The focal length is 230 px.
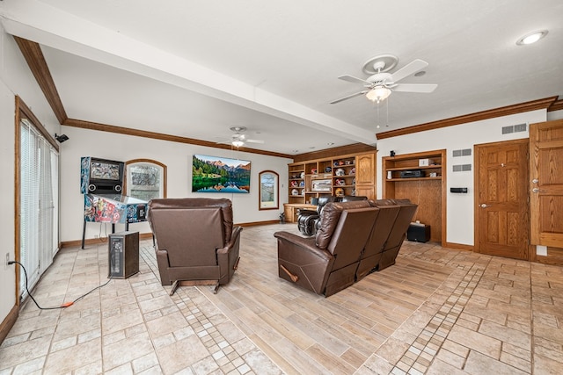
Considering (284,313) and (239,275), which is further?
(239,275)

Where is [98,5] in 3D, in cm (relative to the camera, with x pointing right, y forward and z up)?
(-156, 196, 155)

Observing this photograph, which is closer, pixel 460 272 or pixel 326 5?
pixel 326 5

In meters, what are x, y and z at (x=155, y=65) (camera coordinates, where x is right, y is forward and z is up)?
(-1.38, 2.52, 1.33)

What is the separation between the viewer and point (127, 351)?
5.67 ft

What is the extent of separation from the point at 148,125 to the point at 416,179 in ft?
21.4

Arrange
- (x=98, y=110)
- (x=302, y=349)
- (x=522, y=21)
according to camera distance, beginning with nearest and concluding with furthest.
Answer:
(x=302, y=349) → (x=522, y=21) → (x=98, y=110)

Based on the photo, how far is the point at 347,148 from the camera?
770 centimetres

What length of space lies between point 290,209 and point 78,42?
7460 millimetres

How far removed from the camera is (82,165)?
15.4 ft

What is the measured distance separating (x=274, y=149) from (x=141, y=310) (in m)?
6.58

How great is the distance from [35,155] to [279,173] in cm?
689

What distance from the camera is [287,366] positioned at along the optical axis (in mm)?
1579

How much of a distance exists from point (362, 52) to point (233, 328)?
312 cm

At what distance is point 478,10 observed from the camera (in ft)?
6.63

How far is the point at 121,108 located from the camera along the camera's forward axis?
170 inches

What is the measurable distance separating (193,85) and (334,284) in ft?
9.76

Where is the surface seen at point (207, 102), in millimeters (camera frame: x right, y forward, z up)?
(-1295, 4016, 1486)

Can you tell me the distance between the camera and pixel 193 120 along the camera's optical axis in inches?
198

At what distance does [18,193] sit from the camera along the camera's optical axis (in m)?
2.16

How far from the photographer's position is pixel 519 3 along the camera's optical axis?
1952 millimetres

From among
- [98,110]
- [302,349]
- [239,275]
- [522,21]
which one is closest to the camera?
[302,349]

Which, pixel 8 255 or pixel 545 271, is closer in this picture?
pixel 8 255
